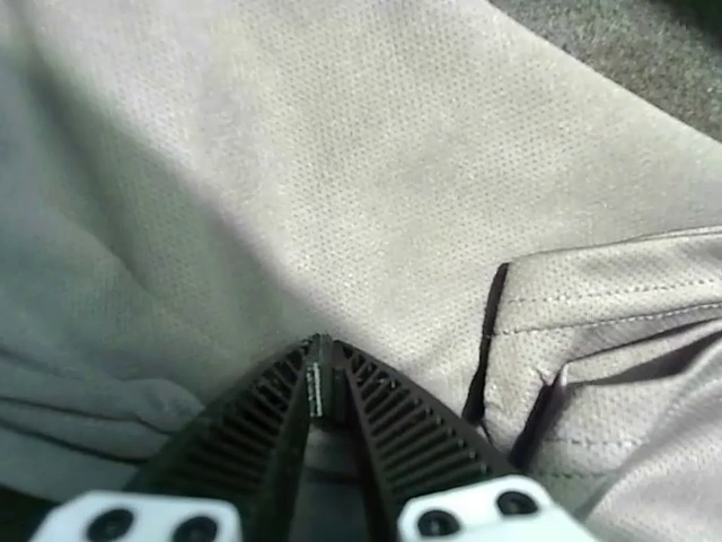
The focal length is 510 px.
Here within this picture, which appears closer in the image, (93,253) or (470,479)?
(470,479)

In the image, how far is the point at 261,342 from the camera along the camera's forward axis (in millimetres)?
134

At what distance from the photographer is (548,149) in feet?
0.442

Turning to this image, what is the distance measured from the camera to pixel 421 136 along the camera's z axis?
0.133 metres

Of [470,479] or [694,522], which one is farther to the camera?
[694,522]

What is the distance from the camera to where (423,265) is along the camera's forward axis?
0.133 meters

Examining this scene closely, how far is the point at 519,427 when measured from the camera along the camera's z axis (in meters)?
0.130

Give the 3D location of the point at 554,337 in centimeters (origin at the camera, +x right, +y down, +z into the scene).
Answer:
(4.9, 1.8, 12.8)

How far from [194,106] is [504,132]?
7.9 cm

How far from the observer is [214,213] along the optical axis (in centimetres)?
12.8

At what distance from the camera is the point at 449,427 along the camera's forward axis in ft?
0.314

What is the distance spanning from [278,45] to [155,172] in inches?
1.71

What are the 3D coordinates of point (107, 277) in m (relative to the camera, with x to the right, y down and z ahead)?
(-0.063, 0.004, 0.132)

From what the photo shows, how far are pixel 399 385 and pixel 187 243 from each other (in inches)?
2.47

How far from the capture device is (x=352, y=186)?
13.1 cm

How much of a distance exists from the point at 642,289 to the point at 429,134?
0.214 ft
